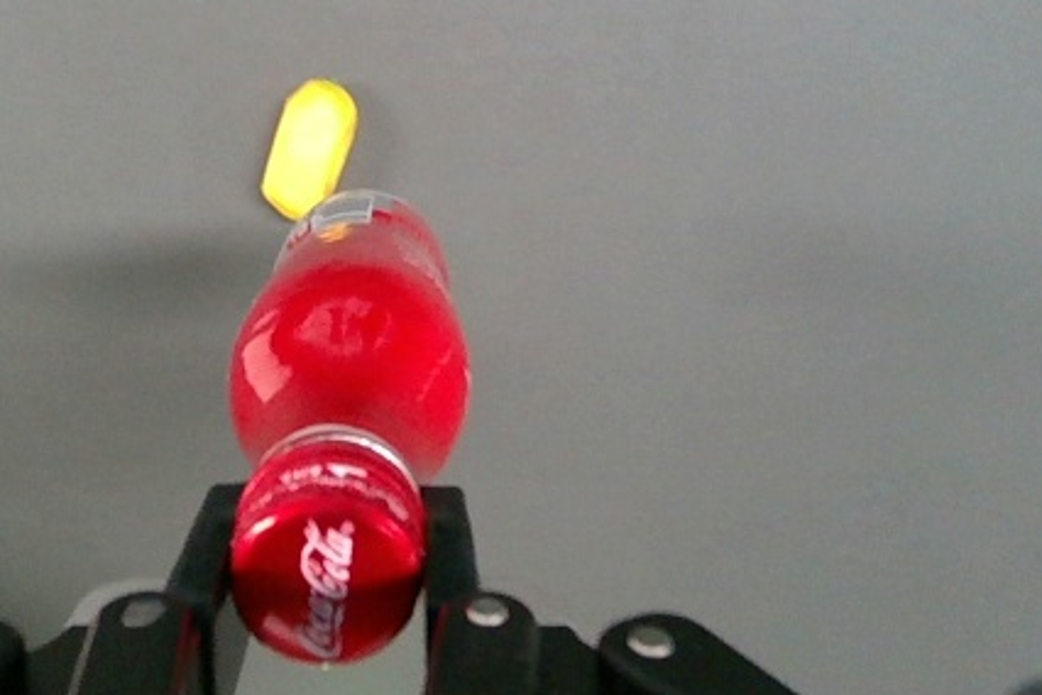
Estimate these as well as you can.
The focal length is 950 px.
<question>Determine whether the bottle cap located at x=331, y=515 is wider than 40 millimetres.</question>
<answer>no</answer>
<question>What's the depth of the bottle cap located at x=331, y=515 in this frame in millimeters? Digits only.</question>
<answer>123</answer>
